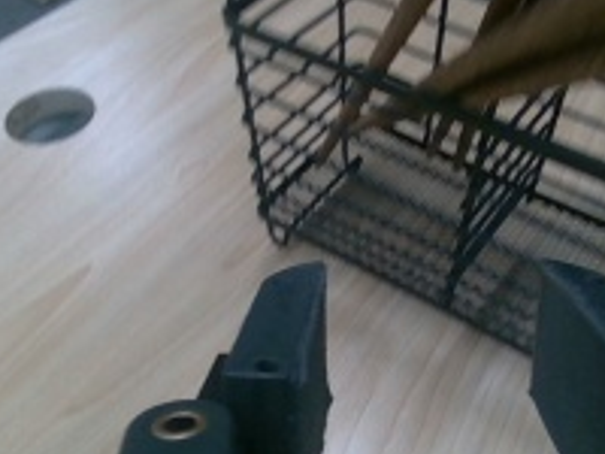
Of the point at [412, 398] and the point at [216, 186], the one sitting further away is the point at [216, 186].
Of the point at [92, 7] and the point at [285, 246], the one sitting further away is the point at [92, 7].
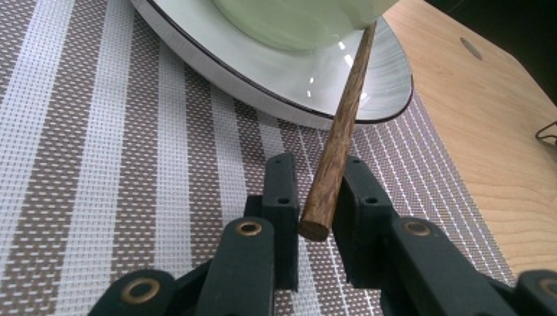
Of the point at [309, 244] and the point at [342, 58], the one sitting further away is the point at [342, 58].
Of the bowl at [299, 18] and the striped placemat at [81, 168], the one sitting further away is the bowl.
